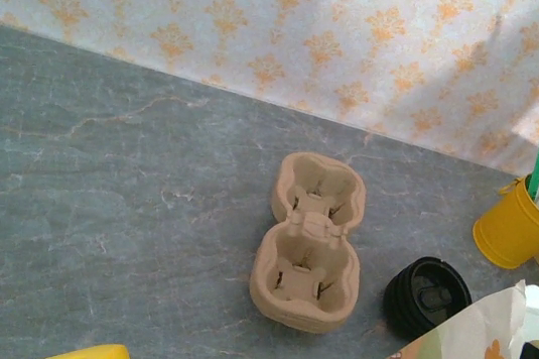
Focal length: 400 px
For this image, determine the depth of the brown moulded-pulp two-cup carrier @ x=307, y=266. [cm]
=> 44.3 cm.
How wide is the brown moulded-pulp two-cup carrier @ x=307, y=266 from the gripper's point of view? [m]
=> 0.096 m.
